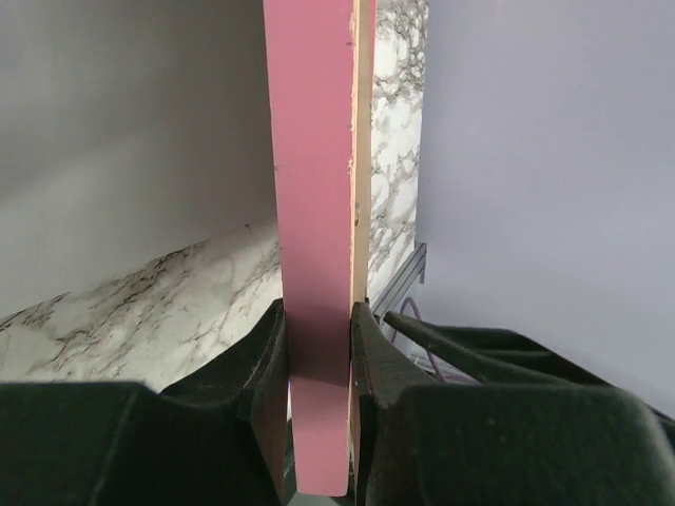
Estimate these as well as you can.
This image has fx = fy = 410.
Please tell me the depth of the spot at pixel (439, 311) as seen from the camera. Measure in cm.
The spot at pixel (439, 311) appears at a camera distance of 83.0 centimeters.
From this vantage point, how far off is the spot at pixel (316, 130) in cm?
The spot at pixel (316, 130) appears at a camera distance of 10.0 centimeters.
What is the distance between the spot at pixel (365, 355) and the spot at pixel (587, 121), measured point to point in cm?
The distance separating the spot at pixel (365, 355) and the spot at pixel (587, 121) is roughly 58.9 centimeters.
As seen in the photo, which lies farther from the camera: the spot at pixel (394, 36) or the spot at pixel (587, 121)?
Between the spot at pixel (394, 36) and the spot at pixel (587, 121), the one lying at greater depth is the spot at pixel (587, 121).
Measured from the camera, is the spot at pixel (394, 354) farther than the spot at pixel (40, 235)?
no
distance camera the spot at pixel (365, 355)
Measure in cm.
The spot at pixel (365, 355) has a depth from the camera of 9.3 centimeters.
